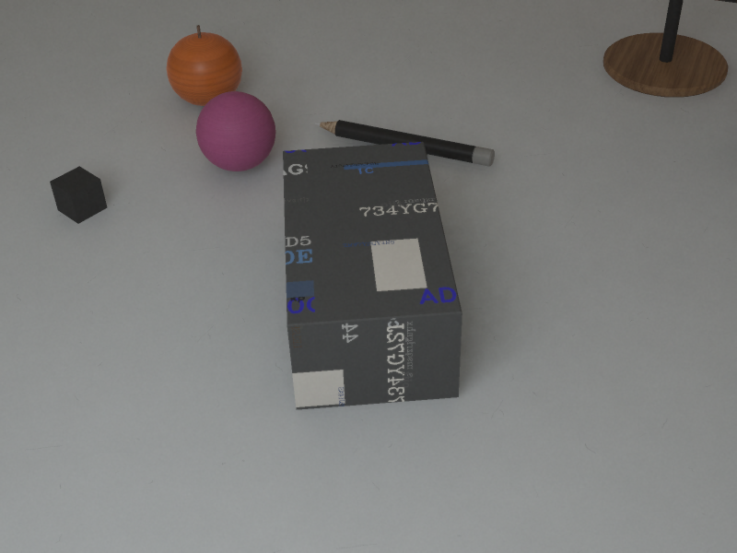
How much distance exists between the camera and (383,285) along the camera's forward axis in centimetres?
53.8

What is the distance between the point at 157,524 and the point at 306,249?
0.169 m

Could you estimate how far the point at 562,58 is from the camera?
86.1 centimetres

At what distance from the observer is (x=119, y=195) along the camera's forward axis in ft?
2.370

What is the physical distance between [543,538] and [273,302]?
0.755 ft

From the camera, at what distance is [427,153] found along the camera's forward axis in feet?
2.453

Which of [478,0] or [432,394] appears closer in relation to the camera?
[432,394]

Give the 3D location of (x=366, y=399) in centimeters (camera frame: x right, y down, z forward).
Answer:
(-0.1, 6.9, 55.7)

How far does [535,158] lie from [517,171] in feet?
0.077

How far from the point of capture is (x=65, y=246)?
26.71 inches

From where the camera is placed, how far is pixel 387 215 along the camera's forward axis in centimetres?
58.7

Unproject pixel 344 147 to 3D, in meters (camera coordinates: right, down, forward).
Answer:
(-0.016, -0.083, 0.643)

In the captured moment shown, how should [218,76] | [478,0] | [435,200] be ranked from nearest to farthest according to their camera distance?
[435,200] < [218,76] < [478,0]

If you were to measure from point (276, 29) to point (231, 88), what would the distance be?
0.479 ft

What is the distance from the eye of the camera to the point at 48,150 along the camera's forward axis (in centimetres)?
77.1

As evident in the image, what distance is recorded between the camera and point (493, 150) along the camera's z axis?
733 mm

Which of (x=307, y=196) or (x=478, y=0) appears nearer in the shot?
(x=307, y=196)
